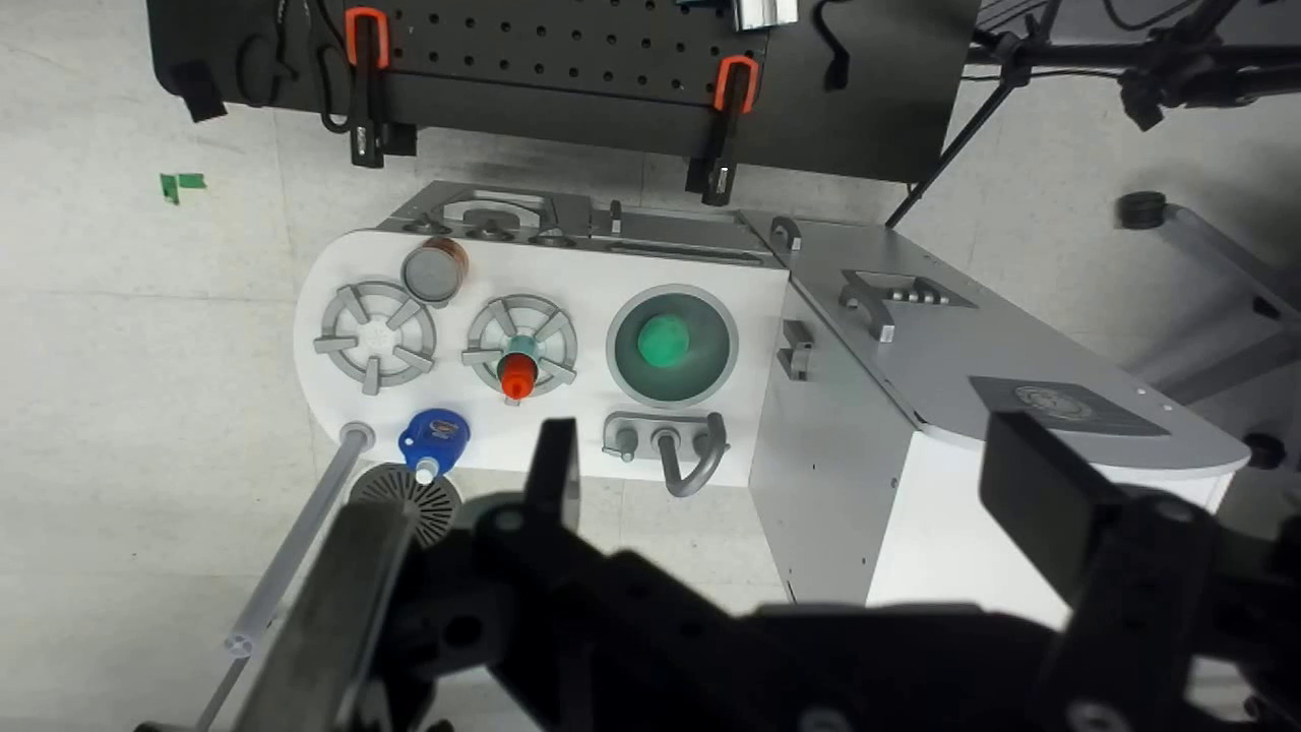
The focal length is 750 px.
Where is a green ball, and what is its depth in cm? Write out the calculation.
Pixel: (666, 337)
Edges: (637, 341), (689, 341)
Size in the image = 689 - 637 = 52 px
Actual size ≈ 6.5 cm
Distance = focal length * actual size / size in the image = 750 * 6.5 / 52 = 93.8 cm
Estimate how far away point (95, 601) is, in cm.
161.5
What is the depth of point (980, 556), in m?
0.624
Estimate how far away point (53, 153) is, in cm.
124.7
